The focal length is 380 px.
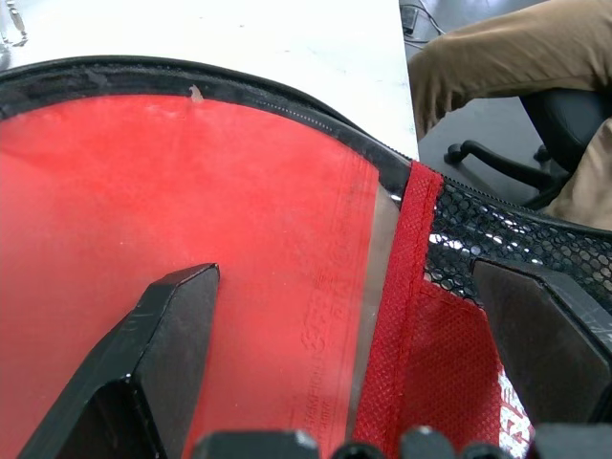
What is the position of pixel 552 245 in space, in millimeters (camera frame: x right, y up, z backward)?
(77, -4, -120)

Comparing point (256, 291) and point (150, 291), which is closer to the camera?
point (150, 291)

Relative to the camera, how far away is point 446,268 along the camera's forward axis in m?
0.11

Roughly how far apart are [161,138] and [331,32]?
0.13 m

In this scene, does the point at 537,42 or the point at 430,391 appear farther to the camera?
the point at 537,42

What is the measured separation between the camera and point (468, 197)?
0.12 meters

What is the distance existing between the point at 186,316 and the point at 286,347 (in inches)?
1.39

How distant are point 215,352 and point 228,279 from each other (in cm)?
2.0

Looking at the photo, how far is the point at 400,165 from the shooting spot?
0.13 m

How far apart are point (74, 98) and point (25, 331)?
0.08 metres

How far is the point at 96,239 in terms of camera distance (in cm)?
10.8

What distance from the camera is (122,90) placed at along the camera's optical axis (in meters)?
0.13

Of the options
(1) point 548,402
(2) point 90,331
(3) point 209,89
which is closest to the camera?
(1) point 548,402

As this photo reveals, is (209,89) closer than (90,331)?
No

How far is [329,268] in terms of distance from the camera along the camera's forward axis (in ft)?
0.38

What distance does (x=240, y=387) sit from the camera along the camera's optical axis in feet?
0.32

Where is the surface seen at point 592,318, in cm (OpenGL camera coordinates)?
(4.9, -1.5, -6.6)

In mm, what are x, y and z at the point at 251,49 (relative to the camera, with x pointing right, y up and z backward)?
(-30, 96, -198)

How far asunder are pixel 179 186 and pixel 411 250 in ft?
0.24

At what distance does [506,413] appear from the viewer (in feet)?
0.33

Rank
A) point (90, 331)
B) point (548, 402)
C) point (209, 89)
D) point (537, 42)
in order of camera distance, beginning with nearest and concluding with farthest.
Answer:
point (548, 402) → point (90, 331) → point (209, 89) → point (537, 42)

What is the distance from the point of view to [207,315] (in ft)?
0.31

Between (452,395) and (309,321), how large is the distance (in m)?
0.04
